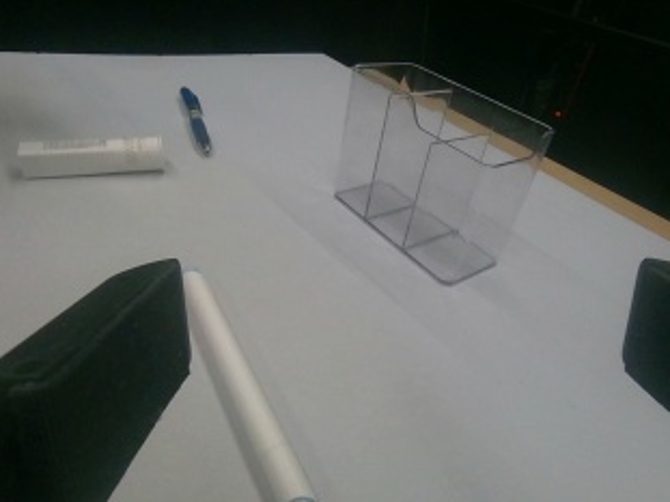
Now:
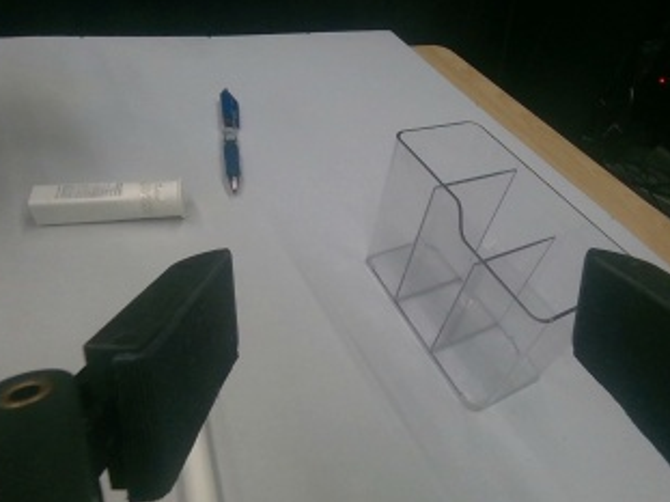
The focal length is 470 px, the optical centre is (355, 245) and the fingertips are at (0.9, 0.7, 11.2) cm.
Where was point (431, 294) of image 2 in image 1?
[395, 214]
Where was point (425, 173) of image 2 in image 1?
[381, 87]
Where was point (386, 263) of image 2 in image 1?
[352, 196]
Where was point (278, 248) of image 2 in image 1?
[254, 191]
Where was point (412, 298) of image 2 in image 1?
[379, 217]
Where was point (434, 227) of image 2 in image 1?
[392, 131]
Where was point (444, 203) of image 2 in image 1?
[399, 107]
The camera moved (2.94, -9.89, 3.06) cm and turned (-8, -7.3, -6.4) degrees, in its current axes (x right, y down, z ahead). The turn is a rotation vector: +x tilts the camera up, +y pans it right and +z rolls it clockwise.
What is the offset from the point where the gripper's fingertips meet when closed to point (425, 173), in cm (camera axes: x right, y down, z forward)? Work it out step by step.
Same point in image 1: (381, 87)
Lens distortion: small
Corrected for the turn = (381, 87) rotated by (8, 7.3, 6.4) degrees = (468, 14)
Disparity in y = 14 - 173 = -159 px
Pixels from centre = 14 - 245 = -231 px
Depth = (focal length * move down - pixels from centre * move ahead) / disparity = (470 * (-9.89) - (-231) * 3.06) / (-159) = (-4648.3 - (-706.86)) / (-159) = -3941.44 / (-159) = 24.8 cm
Right of the camera = (x - centre x) * depth / focal length = (425 - 355) * 24.8 / 470 = 3.7 cm
Down from the camera = (y - centre y) * depth / focal length = (173 - 245) * 24.8 / 470 = -3.8 cm
Offset = (right, down, depth) - fingertips = (3.7, -3.8, 24.8) - (0.9, 0.7, 11.2) = (2.8, -4.5, 13.6) cm
Between the fingers? no
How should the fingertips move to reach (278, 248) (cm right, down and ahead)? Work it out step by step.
Same point in image 1: (254, 191)
Lens distortion: small
Corrected for the turn = (254, 191) rotated by (8, 7.3, 6.4) degrees = (324, 117)
Disparity in y = 117 - 248 = -131 px
Pixels from centre = 117 - 245 = -128 px
Depth = (focal length * move down - pixels from centre * move ahead) / disparity = (470 * (-9.89) - (-128) * 3.06) / (-131) = (-4648.3 - (-391.68)) / (-131) = -4256.62 / (-131) = 32.5 cm
Right of the camera = (x - centre x) * depth / focal length = (278 - 355) * 32.5 / 470 = -5.3 cm
Down from the camera = (y - centre y) * depth / focal length = (248 - 245) * 32.5 / 470 = 0.2 cm
Offset = (right, down, depth) - fingertips = (-5.3, 0.2, 32.5) - (0.9, 0.7, 11.2) = (-6.2, -0.5, 21.3) cm
Between the fingers? no
